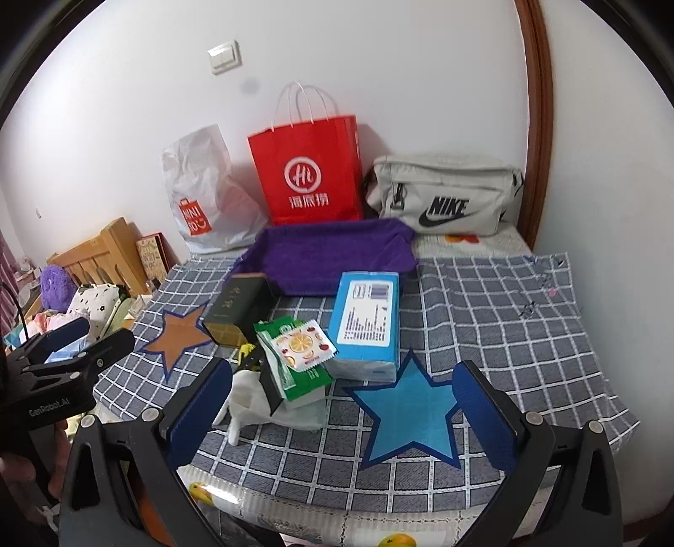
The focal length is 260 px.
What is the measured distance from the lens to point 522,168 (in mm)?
547

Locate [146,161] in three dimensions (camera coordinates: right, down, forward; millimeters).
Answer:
(-681, -434, 632)

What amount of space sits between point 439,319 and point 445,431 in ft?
0.56

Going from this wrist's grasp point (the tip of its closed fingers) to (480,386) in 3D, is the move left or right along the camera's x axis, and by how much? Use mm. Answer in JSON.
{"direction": "right", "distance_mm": 50}

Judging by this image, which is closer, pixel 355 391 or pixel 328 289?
pixel 355 391

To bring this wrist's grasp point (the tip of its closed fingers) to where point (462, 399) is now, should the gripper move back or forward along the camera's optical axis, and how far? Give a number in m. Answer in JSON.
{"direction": "back", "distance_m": 0.035}

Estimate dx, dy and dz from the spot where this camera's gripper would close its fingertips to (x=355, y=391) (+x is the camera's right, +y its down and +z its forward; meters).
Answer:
(0.016, 0.099, 0.187)

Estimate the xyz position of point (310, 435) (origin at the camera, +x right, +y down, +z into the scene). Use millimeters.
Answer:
(-39, 181, 276)

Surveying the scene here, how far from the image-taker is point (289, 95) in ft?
1.68

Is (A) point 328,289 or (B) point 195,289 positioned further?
(B) point 195,289

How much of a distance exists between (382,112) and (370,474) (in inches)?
27.62

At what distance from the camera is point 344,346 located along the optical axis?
0.31 meters

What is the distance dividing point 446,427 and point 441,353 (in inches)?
4.30

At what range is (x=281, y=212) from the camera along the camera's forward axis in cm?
61.7

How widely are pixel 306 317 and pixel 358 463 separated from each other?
24.9 centimetres

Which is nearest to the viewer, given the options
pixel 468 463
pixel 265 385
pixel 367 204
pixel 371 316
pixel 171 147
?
pixel 468 463

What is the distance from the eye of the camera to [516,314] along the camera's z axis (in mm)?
356

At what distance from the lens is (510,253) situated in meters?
0.49

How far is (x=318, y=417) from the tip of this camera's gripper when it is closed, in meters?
0.19

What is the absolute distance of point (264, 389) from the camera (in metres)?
0.29

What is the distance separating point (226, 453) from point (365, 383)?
8.27 inches

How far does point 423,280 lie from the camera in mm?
451

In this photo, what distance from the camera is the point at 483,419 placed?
7.6cm

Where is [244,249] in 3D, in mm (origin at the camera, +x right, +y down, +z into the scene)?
(-250, -95, 630)

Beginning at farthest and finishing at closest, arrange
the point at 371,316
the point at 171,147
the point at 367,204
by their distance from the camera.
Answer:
the point at 367,204 > the point at 171,147 > the point at 371,316

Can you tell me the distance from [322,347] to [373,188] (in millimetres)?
424

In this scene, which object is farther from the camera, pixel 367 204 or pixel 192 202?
pixel 367 204
